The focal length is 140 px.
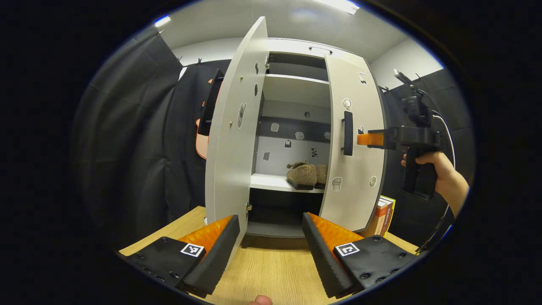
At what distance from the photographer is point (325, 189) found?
1.308 feet

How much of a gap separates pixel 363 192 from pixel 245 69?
0.554 m

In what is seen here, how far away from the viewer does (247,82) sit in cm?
22.7

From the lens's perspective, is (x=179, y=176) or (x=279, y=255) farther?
(x=179, y=176)

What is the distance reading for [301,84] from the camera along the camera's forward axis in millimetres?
467

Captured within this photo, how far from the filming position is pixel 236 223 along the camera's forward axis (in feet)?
0.441

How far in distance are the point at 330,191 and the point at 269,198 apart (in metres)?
0.370

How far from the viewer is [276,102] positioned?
2.168 ft

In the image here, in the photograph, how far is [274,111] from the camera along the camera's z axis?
66.5 centimetres

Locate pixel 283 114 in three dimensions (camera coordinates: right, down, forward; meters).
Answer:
(0.072, -0.233, 0.664)

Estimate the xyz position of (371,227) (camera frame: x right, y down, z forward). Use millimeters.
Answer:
(462, 376, 395)

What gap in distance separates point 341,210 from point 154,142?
113.3 cm

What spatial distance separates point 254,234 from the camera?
42.2 centimetres

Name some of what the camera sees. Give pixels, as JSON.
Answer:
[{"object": "inner shelf", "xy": [271, 182]}, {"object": "tabletop", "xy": [271, 267]}]

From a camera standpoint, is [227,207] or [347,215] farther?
[347,215]

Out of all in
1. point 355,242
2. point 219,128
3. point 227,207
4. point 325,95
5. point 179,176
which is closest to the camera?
point 355,242

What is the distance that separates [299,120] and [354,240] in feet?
2.163

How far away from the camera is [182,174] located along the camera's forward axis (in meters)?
0.909
